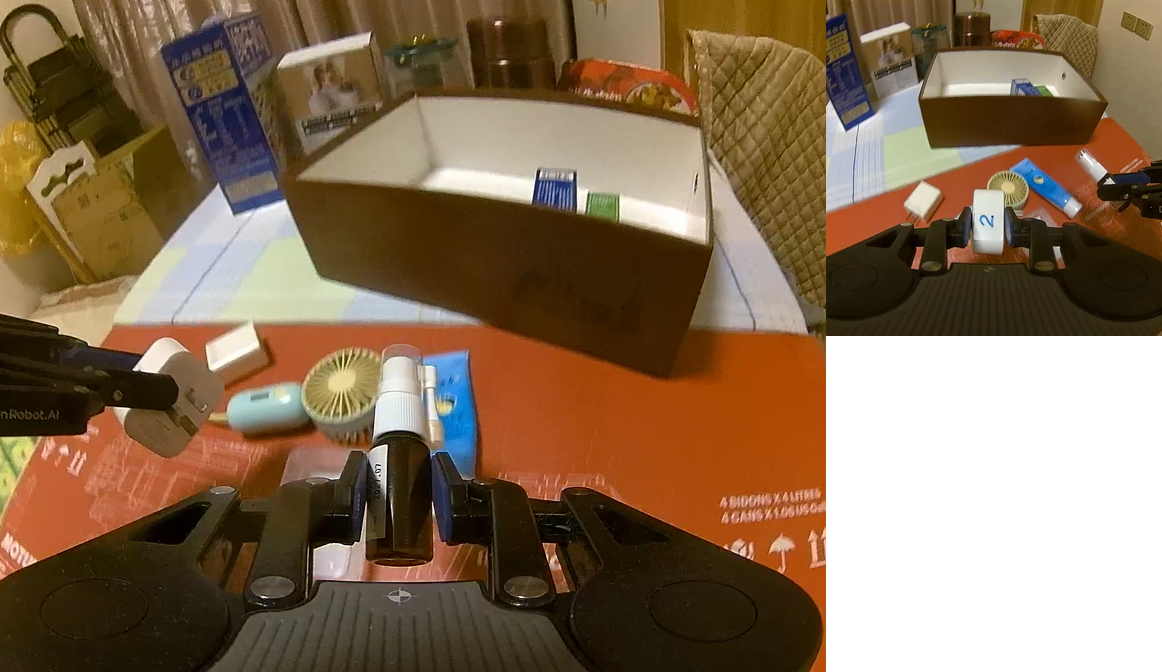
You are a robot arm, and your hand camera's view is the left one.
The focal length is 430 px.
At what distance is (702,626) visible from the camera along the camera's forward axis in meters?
0.04

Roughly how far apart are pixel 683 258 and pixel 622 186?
0.870 feet

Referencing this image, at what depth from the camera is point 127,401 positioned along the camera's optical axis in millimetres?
163

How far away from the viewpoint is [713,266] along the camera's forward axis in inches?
13.48

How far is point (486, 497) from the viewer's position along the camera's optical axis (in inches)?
3.73

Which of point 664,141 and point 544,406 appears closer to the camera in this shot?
point 544,406

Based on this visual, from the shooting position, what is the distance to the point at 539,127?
43.2 centimetres

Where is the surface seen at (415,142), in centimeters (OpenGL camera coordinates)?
(0.5, 24.5, -51.1)

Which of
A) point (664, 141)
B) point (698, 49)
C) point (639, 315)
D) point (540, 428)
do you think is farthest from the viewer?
point (698, 49)

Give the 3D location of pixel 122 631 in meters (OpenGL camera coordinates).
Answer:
(-0.038, -0.038, -0.037)

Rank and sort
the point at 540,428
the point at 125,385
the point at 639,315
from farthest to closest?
the point at 540,428 → the point at 639,315 → the point at 125,385

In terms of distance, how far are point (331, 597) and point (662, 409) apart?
28.3cm

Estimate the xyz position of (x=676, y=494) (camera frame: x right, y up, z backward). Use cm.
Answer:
(16.6, -9.6, -22.1)

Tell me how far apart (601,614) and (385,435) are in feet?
0.32

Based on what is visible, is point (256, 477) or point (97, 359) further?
point (256, 477)

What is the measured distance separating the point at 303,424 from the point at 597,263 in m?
0.23

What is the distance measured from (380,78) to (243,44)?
0.20 m

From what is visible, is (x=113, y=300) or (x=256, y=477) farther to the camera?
(x=113, y=300)

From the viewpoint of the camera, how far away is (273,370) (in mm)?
361

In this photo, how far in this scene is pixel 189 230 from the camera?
592mm

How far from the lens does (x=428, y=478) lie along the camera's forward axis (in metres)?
0.13

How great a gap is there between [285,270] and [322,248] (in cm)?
8.7

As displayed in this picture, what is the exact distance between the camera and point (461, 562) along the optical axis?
22.3 cm
